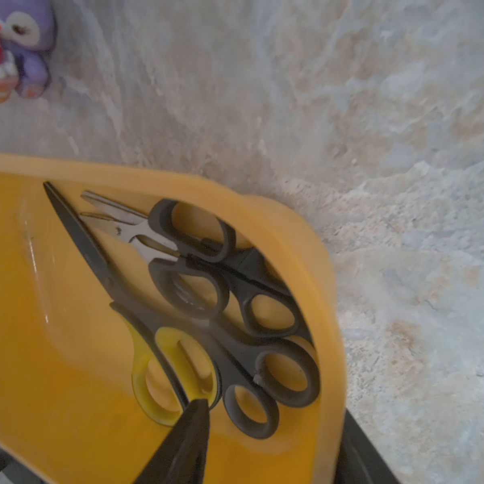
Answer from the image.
Compute the distance between the fingertips and the purple bunny toy. Answer in millimeters. Digits only. 200
My fingers vs the scissors at pixel [236, 351]: how far apart, left to right? Answer in millimeters. Digits only. Count left as positive. 16
The scissors at pixel [236, 351]: how far in front of the fingers, along the direction the hand points? Answer in millimeters. Digits only. 49
